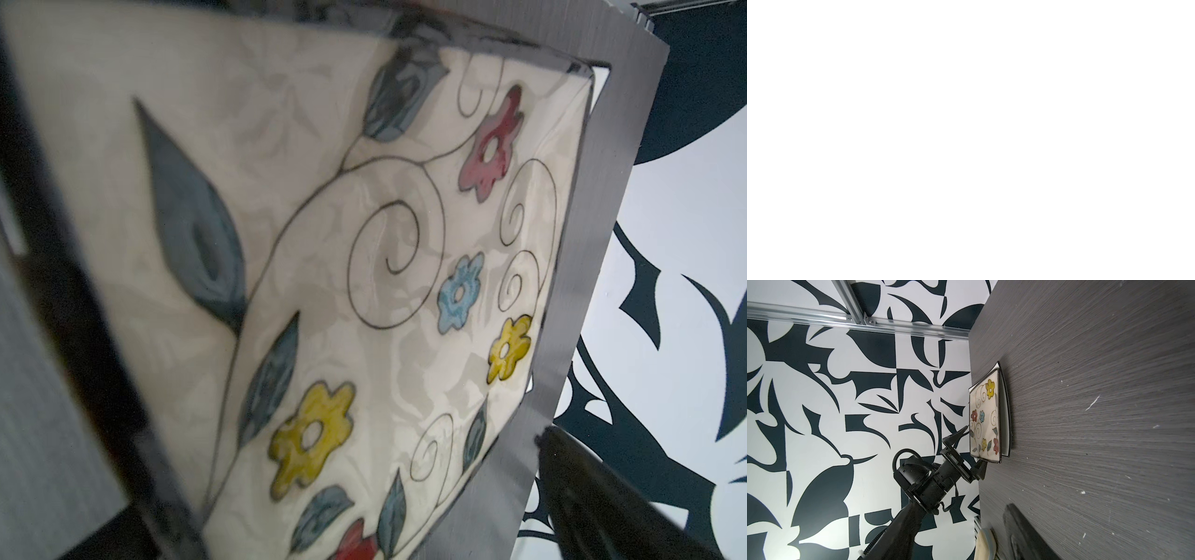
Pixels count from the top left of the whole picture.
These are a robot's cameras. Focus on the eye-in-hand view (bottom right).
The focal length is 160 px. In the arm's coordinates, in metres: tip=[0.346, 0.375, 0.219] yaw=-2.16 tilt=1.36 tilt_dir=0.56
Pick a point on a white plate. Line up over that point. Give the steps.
White plate: at (1006, 416)
Where the gripper would land: (1175, 479)
Error right in the image: about -0.246 m
Error up in the image: about 0.048 m
Image right, in the arm's axes = (cos(yaw), sin(yaw)) = (cos(-2.16), sin(-2.16)) = (-0.556, -0.831)
Image up, in the arm's axes = (-sin(yaw), cos(yaw)) = (0.831, -0.556)
Move = error right * image right + error up * image up = -0.246 * (-0.556, -0.831) + 0.048 * (0.831, -0.556) = (0.177, 0.178) m
Target = tip + move = (0.346, 0.375) + (0.177, 0.178) = (0.523, 0.553) m
Distance to move = sqrt(0.177^2 + 0.178^2) = 0.251 m
Lined up already (within 0.02 m)? 0.251 >= 0.02, so no
